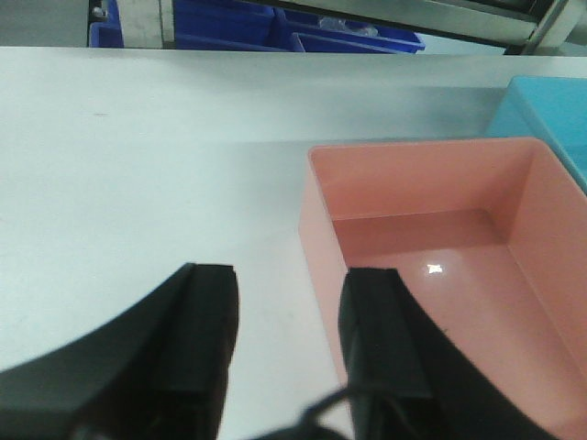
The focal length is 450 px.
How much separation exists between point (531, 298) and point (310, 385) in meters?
0.228

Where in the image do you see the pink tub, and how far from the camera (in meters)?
(412,183), 0.427 meters

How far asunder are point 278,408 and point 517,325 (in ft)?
0.745

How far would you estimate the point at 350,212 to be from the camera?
443 millimetres

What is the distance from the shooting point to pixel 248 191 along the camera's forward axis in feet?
1.499

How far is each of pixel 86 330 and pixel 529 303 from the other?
15.05 inches

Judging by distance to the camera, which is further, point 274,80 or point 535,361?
point 274,80

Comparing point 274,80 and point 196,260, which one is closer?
point 196,260

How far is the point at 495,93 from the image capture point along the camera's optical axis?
25.27 inches

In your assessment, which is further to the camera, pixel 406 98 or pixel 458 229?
pixel 406 98

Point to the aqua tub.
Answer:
(540, 110)

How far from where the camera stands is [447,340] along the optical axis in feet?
0.283

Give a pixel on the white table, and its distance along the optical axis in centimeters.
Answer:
(138, 165), 45.0 centimeters

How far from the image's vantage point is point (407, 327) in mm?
89

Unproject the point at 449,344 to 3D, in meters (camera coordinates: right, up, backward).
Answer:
(0.031, -0.027, -0.085)

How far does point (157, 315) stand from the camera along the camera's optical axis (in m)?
0.085

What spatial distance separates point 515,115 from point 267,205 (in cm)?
29.3

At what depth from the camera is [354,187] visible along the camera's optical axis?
0.413 m

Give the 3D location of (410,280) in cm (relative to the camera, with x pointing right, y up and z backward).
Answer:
(11.7, -7.5, -42.3)

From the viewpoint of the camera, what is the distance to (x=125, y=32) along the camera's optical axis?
52.7cm
